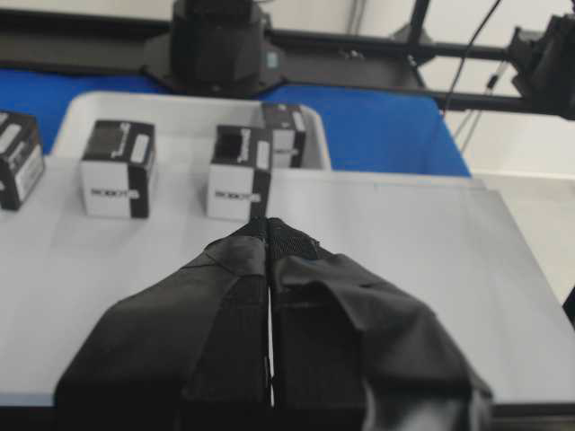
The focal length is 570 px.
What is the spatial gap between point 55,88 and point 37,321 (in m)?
0.430

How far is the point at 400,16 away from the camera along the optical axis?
1.640m

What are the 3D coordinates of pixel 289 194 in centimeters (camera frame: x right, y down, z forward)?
(1.2, -1.5, 51.0)

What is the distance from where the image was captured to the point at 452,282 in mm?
450

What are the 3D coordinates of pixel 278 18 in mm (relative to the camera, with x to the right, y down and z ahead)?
(6, -554, 1635)

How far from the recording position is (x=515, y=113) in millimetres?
854

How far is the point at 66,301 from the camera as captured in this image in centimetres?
39.3

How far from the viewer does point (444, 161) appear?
70.0 cm

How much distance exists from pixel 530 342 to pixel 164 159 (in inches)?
16.20

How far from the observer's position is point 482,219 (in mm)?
513

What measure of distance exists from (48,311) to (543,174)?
2.145m

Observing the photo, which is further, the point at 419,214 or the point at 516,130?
the point at 516,130

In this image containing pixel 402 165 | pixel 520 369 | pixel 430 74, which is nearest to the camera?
pixel 520 369

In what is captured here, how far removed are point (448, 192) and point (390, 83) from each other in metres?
0.360

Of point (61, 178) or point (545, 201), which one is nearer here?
point (61, 178)

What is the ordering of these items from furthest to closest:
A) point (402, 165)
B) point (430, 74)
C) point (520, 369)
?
point (430, 74) > point (402, 165) > point (520, 369)

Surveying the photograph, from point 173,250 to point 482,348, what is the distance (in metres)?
0.238

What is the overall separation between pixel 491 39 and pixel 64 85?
1475mm

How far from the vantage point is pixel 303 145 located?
2.117 feet

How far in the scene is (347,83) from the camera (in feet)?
2.696

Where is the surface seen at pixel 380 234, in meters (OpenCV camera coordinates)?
(0.088, 0.020, 0.483)

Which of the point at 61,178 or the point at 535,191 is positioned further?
the point at 535,191

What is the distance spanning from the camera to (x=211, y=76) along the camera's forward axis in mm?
754
